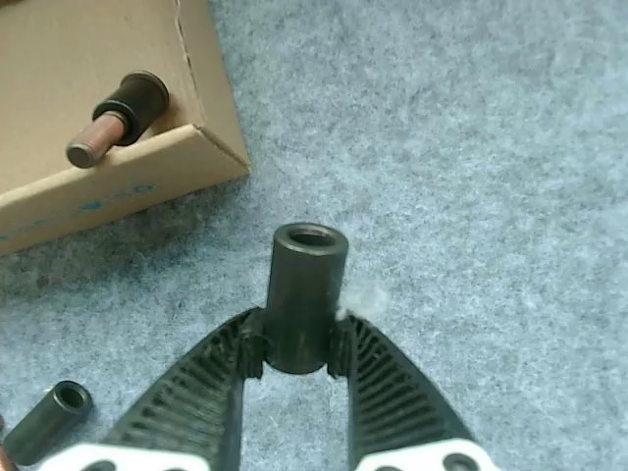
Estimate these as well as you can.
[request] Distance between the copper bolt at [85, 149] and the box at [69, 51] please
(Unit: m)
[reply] 0.113
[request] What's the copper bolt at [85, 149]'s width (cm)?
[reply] 1.0
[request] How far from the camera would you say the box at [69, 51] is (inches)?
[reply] 8.6
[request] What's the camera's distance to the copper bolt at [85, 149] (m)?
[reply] 0.140
